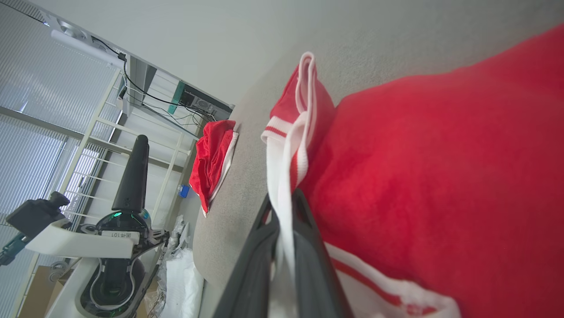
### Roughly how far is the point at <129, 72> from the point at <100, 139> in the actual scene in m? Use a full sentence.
The segment joining the point at <129, 72> and the point at <100, 139> has a length of 1.44 meters.

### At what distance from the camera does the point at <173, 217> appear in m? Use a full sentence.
The point at <173, 217> lies at roughly 2.37 meters from the camera.

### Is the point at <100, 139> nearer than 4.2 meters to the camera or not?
Yes

